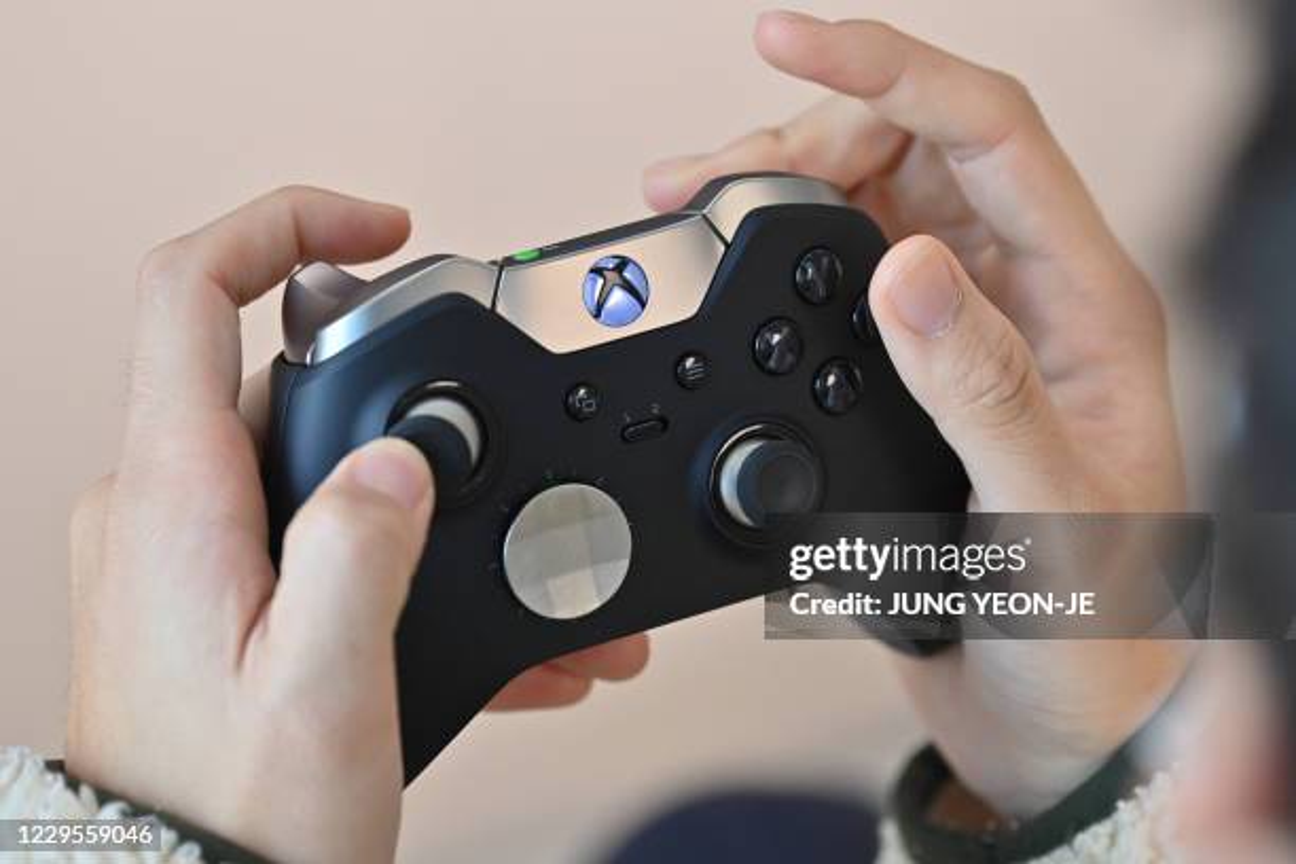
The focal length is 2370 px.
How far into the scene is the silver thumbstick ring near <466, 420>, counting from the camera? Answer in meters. Around 0.470 meters.
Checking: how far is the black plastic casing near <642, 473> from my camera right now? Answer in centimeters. Around 49.1 centimeters.
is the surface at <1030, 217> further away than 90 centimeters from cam No.
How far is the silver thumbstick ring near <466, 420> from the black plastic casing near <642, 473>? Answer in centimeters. Around 4.2 centimeters.
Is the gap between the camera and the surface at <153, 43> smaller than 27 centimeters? No.
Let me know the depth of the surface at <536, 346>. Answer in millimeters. Around 480 millimeters.
